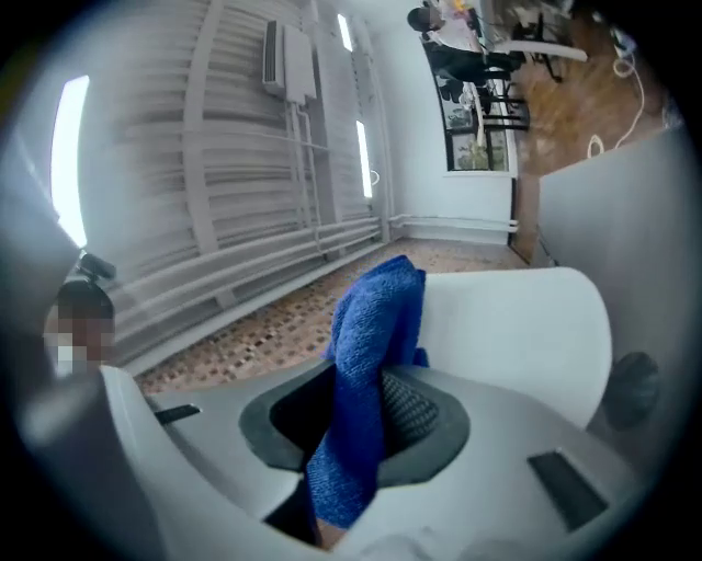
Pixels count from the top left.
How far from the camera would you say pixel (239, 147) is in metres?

1.34 m

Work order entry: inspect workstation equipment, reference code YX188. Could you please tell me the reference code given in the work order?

YX188

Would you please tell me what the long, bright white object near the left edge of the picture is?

It is a lit ceiling light.

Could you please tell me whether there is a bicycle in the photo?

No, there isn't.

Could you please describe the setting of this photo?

It is an indoor room with white walls, exposed pipes and bright ceiling lights.

